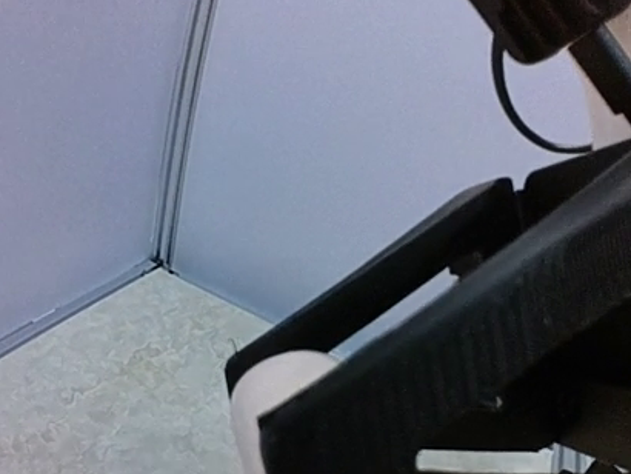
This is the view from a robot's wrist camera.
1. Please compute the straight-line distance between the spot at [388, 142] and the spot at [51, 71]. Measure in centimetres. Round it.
My estimate is 45cm.
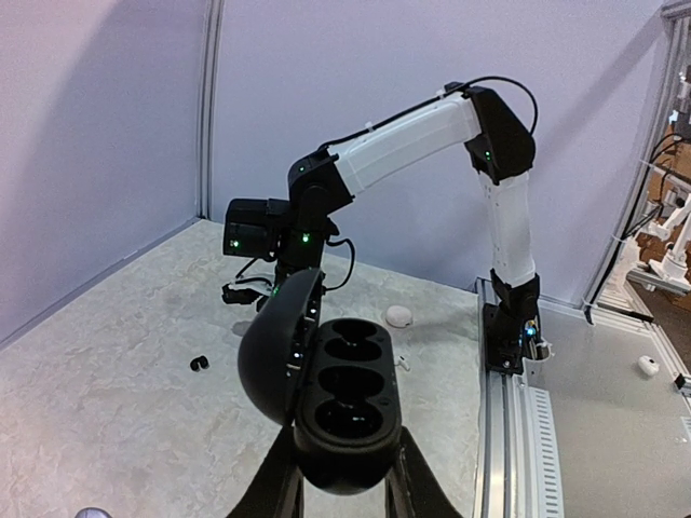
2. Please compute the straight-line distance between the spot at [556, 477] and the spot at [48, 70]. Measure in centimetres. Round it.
My estimate is 95cm.
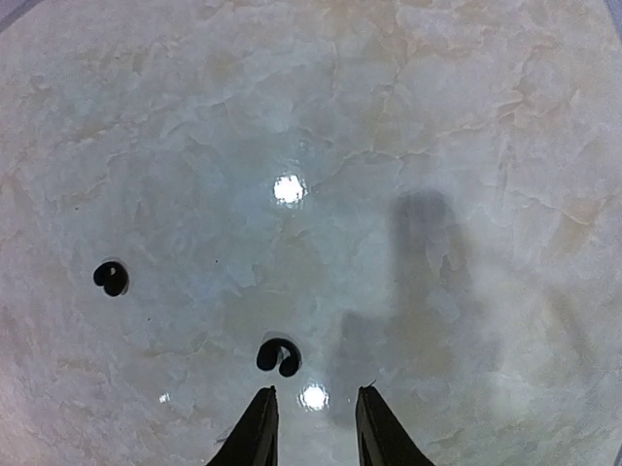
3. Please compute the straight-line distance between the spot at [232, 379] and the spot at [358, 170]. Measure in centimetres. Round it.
My estimate is 16cm.
